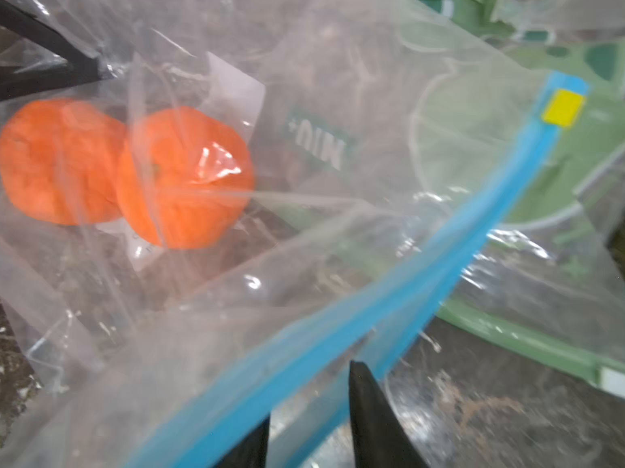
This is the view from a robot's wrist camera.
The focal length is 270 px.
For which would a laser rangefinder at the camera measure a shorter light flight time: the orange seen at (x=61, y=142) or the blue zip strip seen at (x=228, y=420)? the blue zip strip
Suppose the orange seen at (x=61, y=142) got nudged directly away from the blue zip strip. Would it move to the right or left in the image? left
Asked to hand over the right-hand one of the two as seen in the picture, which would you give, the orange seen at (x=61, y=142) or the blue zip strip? the blue zip strip
